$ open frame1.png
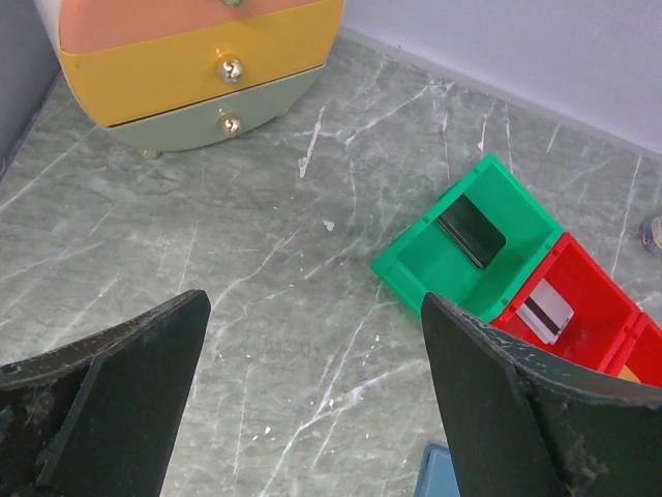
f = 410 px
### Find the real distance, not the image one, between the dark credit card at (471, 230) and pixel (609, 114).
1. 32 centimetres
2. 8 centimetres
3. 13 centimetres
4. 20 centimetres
1

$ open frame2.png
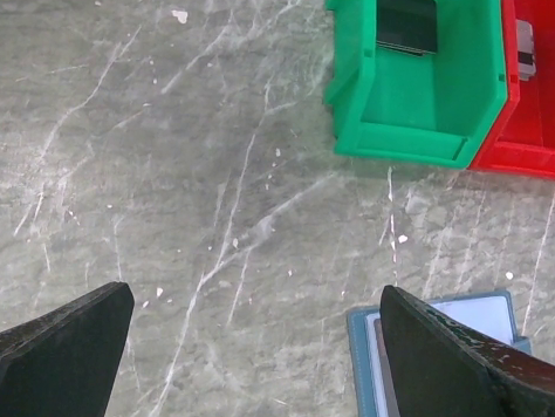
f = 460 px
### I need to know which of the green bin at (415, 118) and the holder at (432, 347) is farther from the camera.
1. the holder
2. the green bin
2

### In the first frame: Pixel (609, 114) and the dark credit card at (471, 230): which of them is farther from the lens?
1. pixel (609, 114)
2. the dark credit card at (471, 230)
1

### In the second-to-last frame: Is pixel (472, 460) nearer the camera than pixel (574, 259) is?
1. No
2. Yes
2

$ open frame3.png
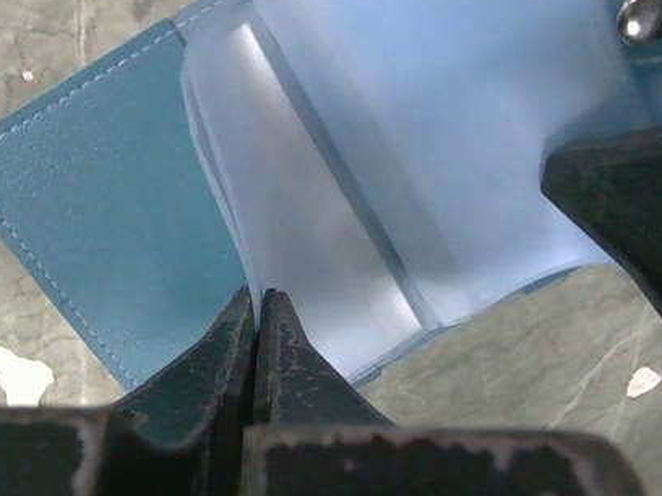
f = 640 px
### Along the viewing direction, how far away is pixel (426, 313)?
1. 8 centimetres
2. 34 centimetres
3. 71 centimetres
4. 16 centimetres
4

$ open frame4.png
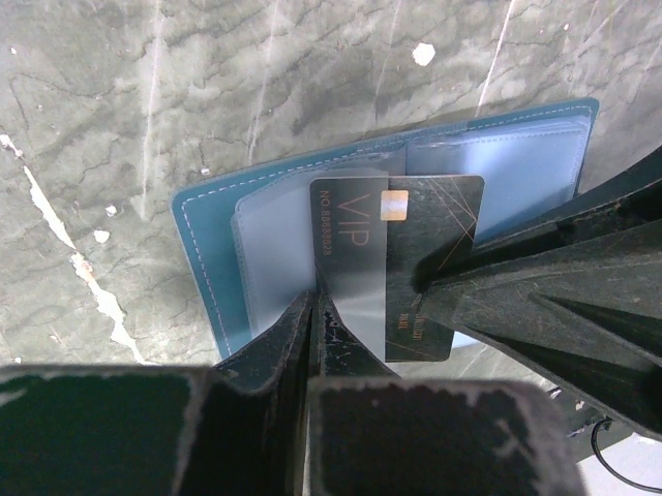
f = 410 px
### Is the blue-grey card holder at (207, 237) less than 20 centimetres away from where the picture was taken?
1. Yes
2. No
1

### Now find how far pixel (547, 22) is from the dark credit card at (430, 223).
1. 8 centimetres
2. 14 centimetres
1

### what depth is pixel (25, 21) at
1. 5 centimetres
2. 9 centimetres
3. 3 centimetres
2

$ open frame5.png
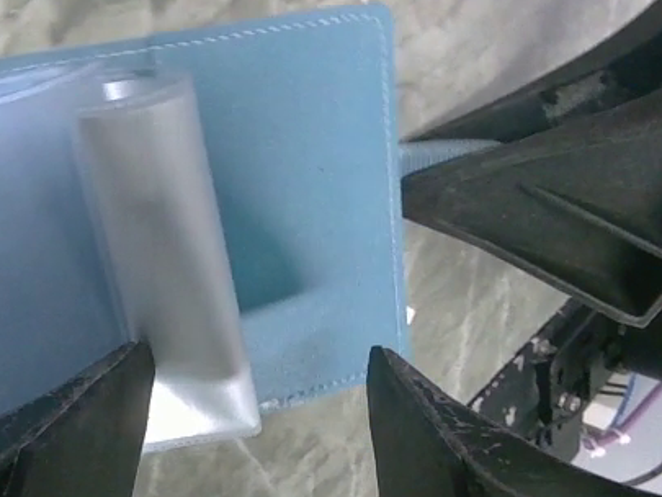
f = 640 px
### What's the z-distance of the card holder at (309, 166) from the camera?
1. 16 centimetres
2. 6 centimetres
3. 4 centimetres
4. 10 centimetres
1

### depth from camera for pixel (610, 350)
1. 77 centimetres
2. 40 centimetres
2

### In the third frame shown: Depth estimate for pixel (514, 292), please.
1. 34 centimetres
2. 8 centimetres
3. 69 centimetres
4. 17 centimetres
4

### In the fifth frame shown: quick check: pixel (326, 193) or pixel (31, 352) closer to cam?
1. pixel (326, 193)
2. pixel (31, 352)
2

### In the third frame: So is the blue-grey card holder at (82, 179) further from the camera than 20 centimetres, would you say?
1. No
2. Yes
1

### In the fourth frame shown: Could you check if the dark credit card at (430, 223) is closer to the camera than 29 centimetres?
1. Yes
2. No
1

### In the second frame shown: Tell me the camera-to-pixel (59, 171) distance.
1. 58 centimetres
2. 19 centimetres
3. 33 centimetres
3

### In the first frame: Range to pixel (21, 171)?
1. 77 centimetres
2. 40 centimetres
2

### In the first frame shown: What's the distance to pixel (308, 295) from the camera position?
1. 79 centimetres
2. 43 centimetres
2

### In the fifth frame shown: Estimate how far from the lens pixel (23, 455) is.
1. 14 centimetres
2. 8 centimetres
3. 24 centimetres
2

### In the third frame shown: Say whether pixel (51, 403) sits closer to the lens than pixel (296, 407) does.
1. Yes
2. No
2

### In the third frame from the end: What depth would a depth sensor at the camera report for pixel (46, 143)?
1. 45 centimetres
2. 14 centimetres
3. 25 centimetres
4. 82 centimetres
2

